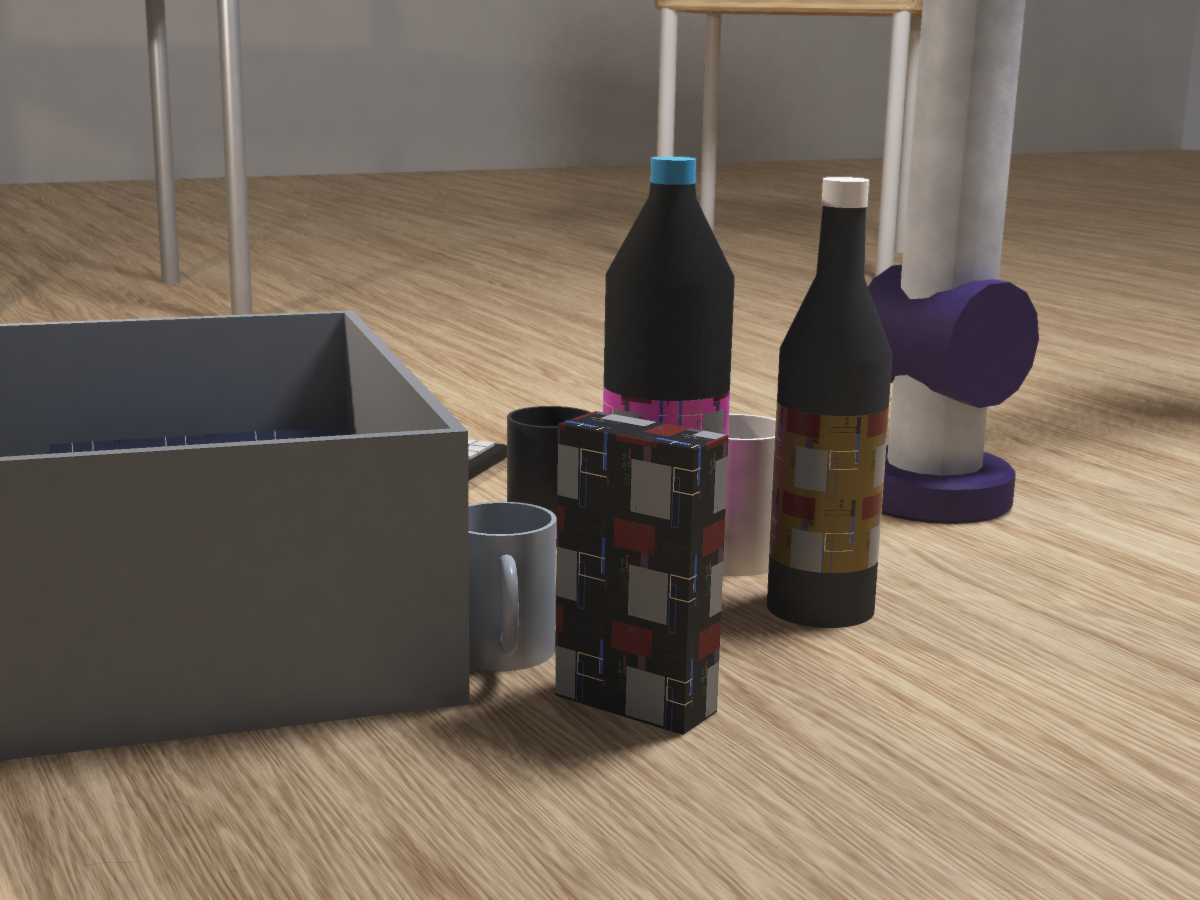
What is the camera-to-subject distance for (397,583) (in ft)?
2.89

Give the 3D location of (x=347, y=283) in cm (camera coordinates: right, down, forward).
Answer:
(-40.1, -26.5, 242.0)

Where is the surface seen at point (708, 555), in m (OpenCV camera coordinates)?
(0.062, 0.060, 0.869)

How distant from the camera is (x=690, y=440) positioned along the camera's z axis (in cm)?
85.1

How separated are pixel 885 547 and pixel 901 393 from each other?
153 millimetres

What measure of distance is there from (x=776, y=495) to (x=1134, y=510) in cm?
43.8

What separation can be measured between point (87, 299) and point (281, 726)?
1.52 m

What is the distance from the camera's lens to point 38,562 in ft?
2.67

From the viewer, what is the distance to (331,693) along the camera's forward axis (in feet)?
2.91

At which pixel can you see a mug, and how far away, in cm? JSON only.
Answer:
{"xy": [511, 585], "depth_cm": 91.7}

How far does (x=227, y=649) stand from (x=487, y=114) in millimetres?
3716

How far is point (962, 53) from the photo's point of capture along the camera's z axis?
1202 mm

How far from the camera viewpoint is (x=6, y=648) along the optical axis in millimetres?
820

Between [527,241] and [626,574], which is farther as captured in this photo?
[527,241]

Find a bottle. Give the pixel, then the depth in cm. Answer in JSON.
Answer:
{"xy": [831, 432], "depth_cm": 100.8}

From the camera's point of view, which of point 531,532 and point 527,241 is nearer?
point 531,532

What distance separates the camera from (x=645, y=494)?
0.86 m

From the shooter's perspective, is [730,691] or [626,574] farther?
[730,691]

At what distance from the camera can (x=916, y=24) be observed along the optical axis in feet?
9.10
